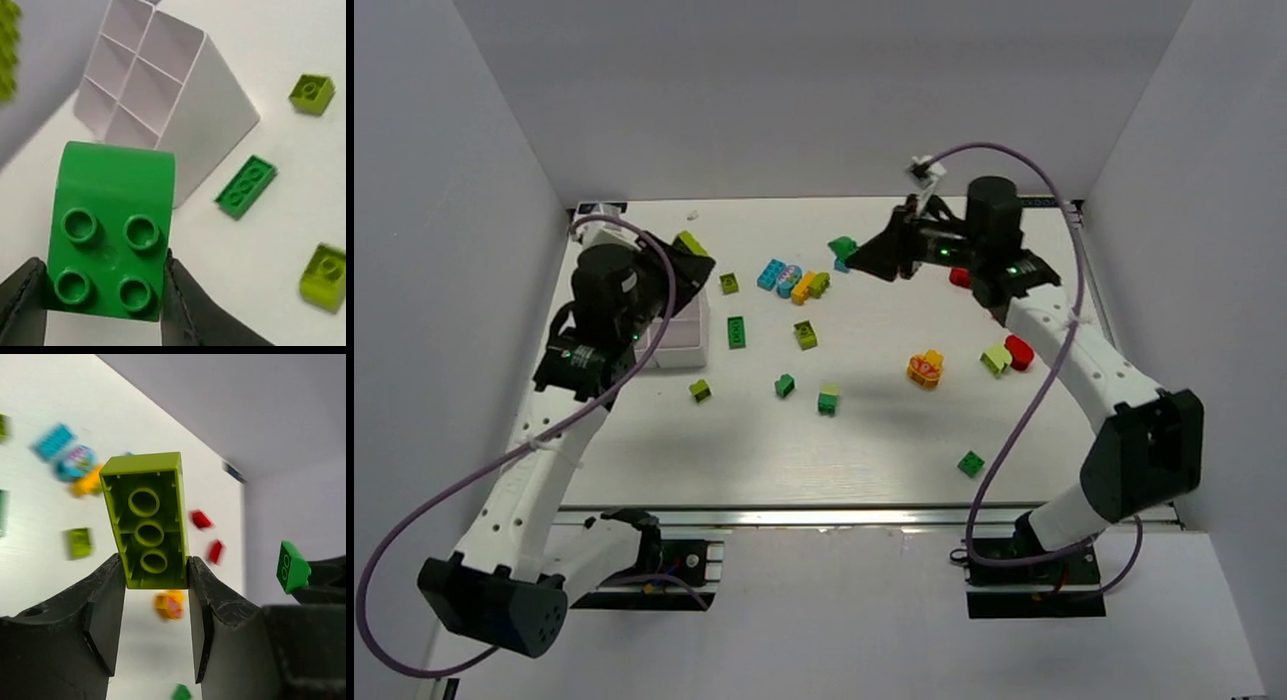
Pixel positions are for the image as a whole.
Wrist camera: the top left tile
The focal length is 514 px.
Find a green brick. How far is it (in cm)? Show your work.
Location: (111, 229)
Endpoints: (100, 314), (119, 147)
Apparent size = sqrt((119 - 100)**2 + (314 - 147)**2) = 168 px
Actual size ~ 4.6 cm
Distance = focal length * actual size / apparent size = 514 * 4.6 / 168 = 14.1 cm
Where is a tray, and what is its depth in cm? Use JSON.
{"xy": [153, 88], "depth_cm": 58.0}
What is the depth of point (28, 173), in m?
0.79
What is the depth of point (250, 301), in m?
0.47
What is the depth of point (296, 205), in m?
0.49
